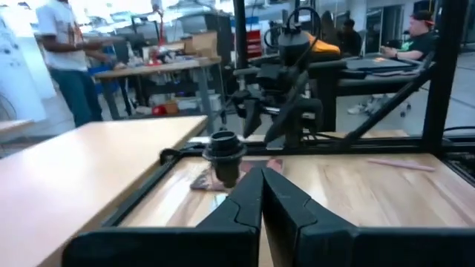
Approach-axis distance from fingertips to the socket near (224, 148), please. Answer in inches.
roughly 6.5 in
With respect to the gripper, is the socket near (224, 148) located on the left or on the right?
left
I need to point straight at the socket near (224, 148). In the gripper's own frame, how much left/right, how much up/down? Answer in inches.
left by 1.1 in, then down by 2.2 in
